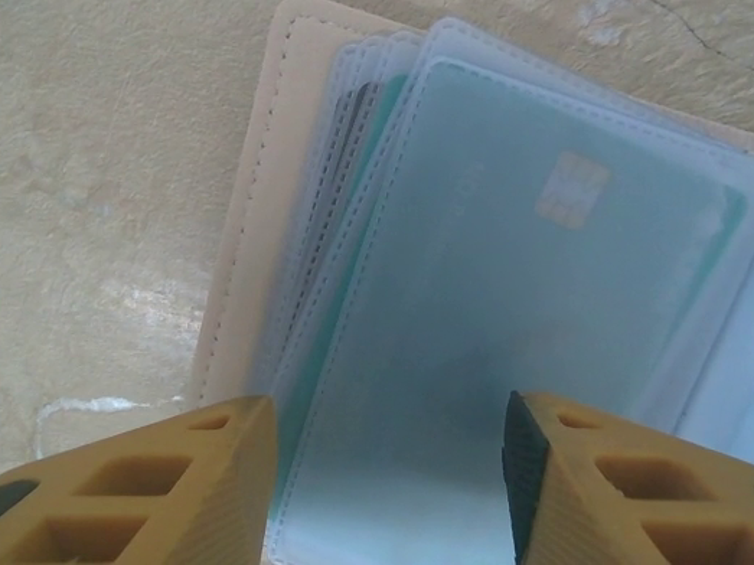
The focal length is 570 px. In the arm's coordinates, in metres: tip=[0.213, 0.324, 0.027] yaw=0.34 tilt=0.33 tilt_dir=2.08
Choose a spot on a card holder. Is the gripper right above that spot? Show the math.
Card holder: pixel (241, 234)
Where the gripper would land: (397, 396)
Gap right in the picture ≈ -0.029 m
Gap up in the picture ≈ 0.029 m
Picture right, in the arm's axes = (cos(yaw), sin(yaw)) = (cos(0.34), sin(0.34)) = (0.943, 0.333)
Picture up, in the arm's axes = (-sin(yaw), cos(yaw)) = (-0.333, 0.943)
Move = gap right · picture right + gap up · picture up = -0.029 · (0.943, 0.333) + 0.029 · (-0.333, 0.943) = (-0.037, 0.018) m
Target = tip + move = (0.213, 0.324) + (-0.037, 0.018) = (0.176, 0.342) m
Distance to move = √((-0.037)² + 0.018²) = 0.041 m
Lined up (within 0.02 m)? 0.041 ≥ 0.02, so no
